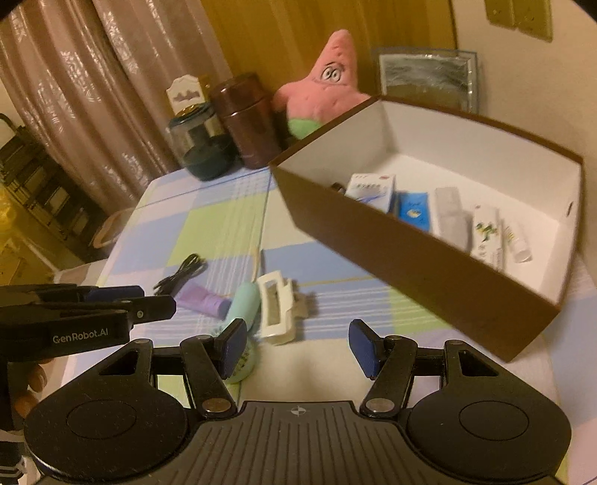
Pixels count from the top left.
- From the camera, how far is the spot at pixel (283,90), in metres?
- ~0.492 m
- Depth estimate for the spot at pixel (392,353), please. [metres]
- ~0.084 m
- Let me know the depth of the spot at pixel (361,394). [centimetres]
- ~24.5 cm
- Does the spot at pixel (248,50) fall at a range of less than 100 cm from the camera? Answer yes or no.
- yes
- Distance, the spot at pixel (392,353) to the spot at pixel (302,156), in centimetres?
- ~32.3 cm
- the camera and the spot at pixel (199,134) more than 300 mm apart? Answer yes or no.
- yes
